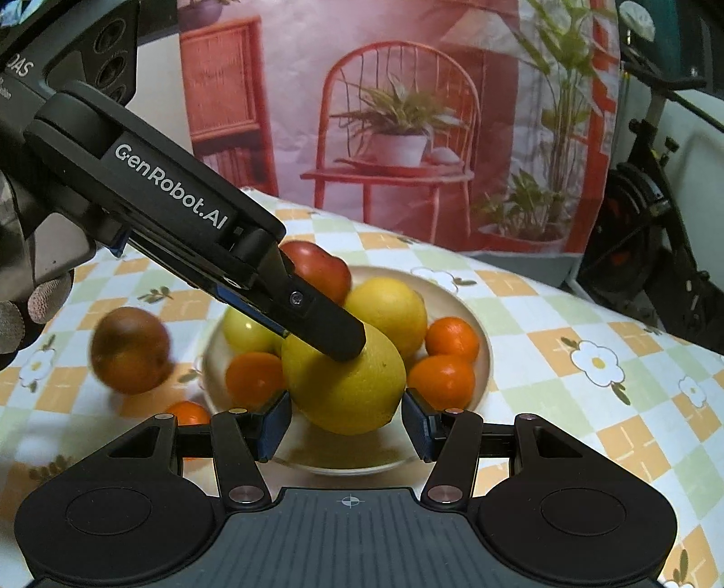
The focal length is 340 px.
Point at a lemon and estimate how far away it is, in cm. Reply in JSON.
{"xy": [355, 396], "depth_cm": 13.0}
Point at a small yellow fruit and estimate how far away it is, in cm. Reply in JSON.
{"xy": [245, 335], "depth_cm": 22.0}
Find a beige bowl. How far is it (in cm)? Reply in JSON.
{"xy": [307, 448], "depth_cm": 18.6}
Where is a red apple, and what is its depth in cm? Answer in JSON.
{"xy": [328, 272], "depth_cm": 24.6}
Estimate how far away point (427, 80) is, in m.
0.668
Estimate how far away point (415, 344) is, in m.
0.215
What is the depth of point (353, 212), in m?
0.890
